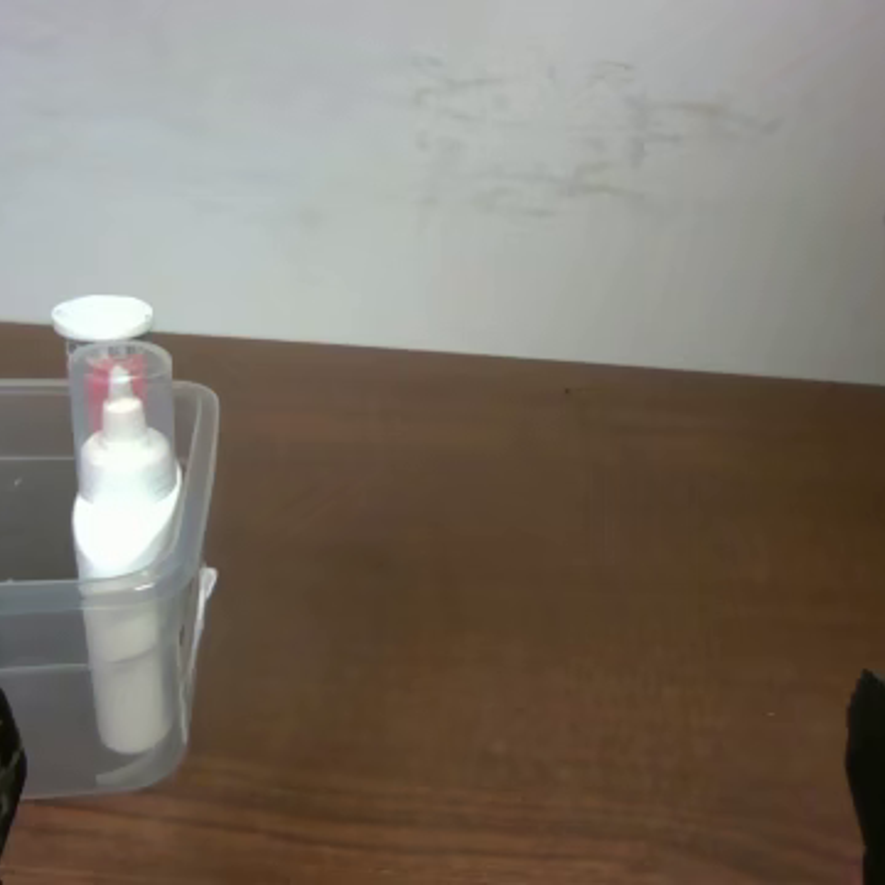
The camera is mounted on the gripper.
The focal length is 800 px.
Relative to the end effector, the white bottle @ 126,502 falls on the left.
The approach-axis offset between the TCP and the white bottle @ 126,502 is 6 inches.
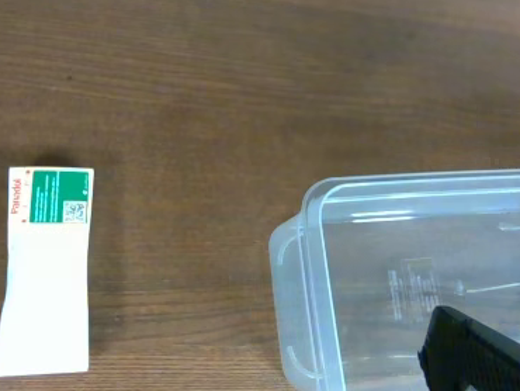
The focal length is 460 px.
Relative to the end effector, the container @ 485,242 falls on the right.
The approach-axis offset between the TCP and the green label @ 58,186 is 7 inches.
